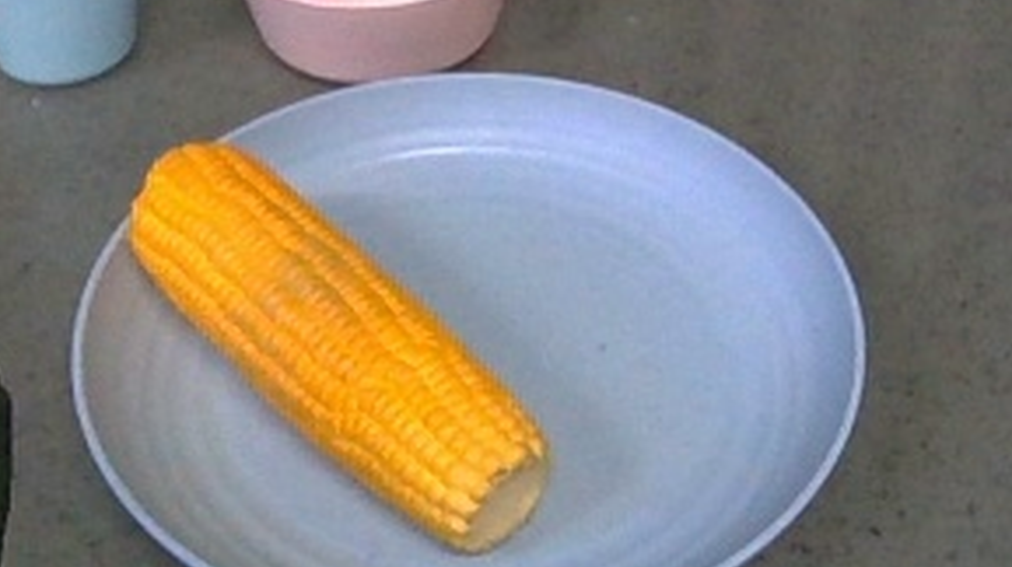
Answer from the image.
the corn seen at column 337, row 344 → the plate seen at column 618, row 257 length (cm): 12.1
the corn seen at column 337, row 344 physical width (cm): 4.6
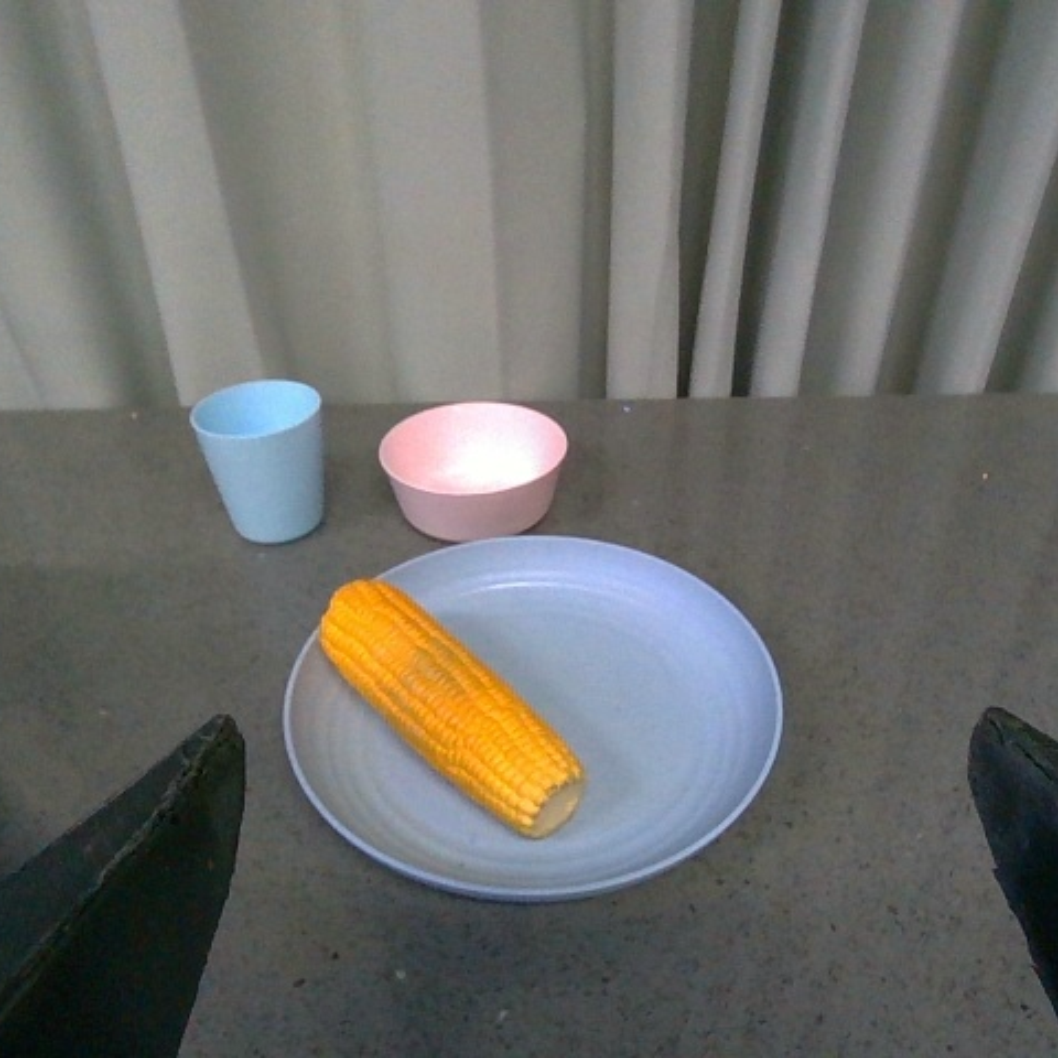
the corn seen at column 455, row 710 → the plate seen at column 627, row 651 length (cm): 12.1
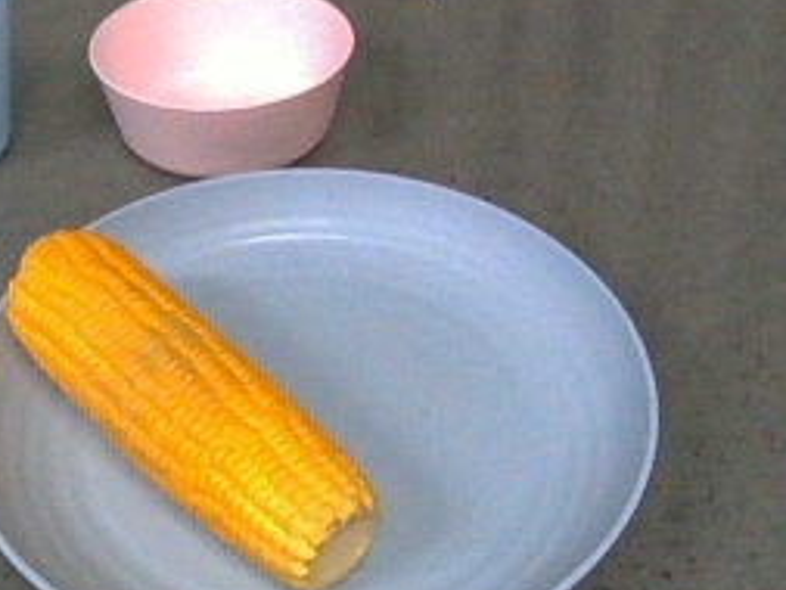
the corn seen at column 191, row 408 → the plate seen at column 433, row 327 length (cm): 12.1
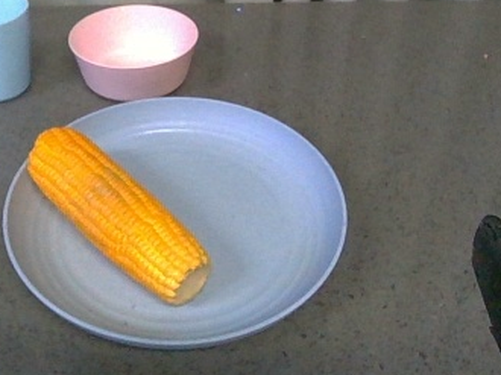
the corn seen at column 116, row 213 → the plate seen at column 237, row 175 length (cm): 12.0
